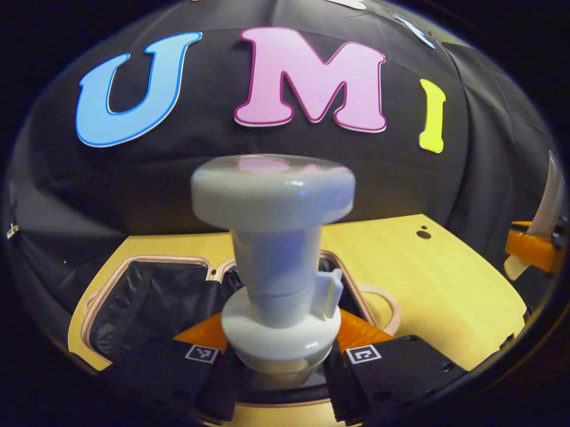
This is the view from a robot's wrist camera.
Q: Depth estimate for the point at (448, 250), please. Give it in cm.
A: About 43.0cm from the camera.
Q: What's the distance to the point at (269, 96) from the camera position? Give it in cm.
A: The depth is 30.8cm.
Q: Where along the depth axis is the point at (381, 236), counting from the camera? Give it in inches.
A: It's about 20.5in away.
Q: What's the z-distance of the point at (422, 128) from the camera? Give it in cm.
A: The depth is 39.6cm.
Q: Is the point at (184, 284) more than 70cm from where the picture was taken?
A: nope
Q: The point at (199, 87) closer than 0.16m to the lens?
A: nope
